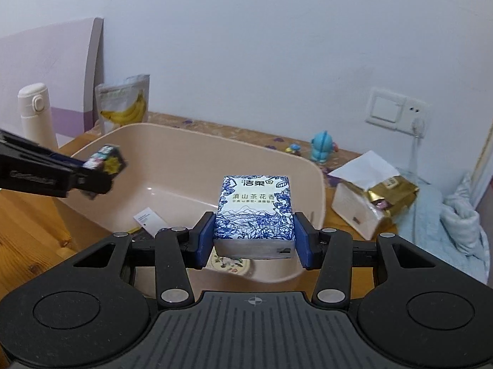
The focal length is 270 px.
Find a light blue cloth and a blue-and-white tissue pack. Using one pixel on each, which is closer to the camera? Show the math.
Light blue cloth: at (445, 227), depth ≈ 48.3 cm
Blue-and-white tissue pack: at (254, 216), depth ≈ 13.6 cm
Depths: 13.6 < 48.3
Closer: blue-and-white tissue pack
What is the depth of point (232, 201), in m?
0.143
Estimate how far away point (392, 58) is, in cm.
53.5
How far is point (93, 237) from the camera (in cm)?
21.3
